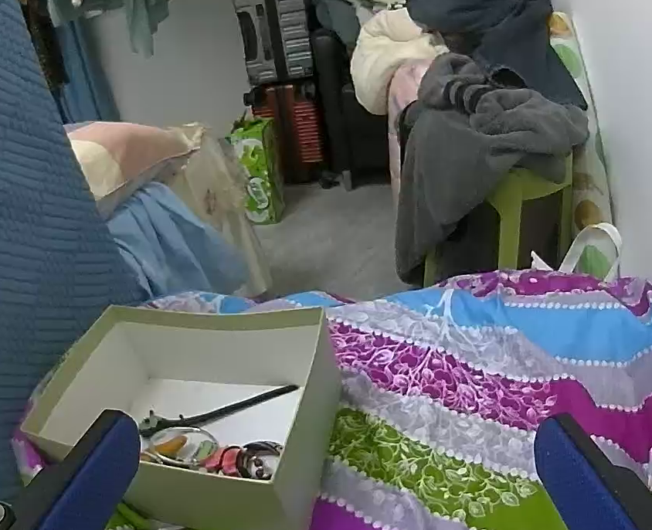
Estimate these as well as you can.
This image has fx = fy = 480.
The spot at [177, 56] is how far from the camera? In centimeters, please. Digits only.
217
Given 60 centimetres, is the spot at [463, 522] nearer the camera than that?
Yep.
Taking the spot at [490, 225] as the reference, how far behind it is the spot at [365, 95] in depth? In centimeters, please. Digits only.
46
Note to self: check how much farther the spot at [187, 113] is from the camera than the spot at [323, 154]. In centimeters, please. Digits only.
53
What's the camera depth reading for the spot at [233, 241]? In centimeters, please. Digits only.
102
